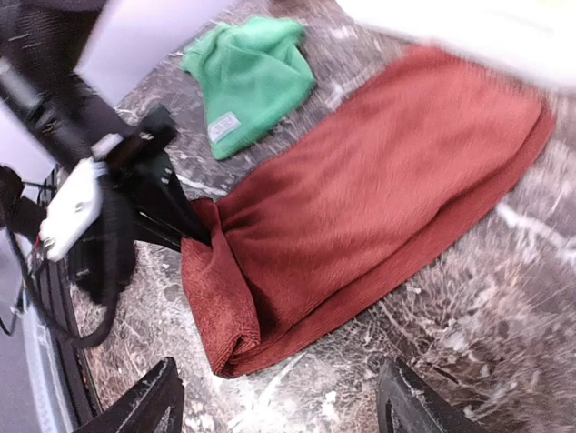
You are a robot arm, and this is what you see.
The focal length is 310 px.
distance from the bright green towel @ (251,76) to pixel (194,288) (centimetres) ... 24.4
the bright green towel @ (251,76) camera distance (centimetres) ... 32.6
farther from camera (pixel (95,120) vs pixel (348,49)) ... pixel (348,49)
